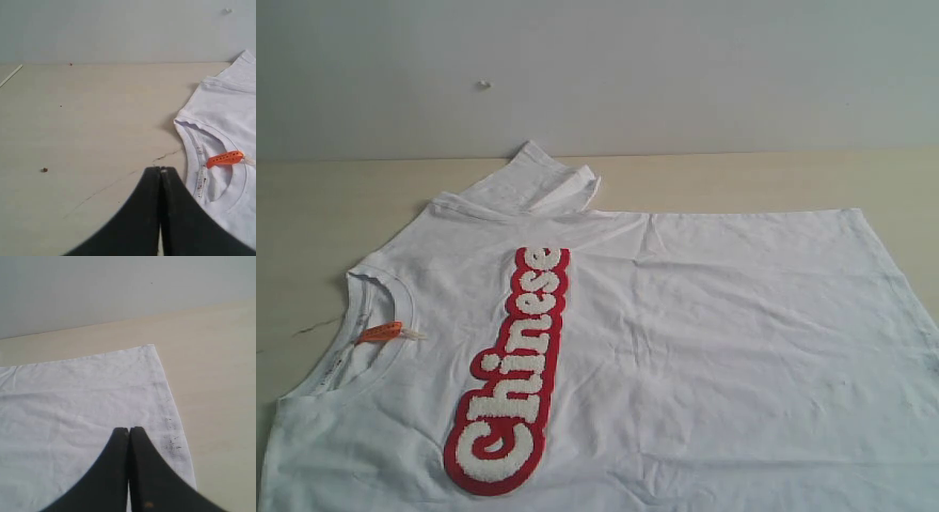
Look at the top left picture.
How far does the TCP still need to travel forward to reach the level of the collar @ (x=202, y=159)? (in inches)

About 9.0 in, forward only.

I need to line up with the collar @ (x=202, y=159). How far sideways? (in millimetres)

Looks like 61 mm to the right.

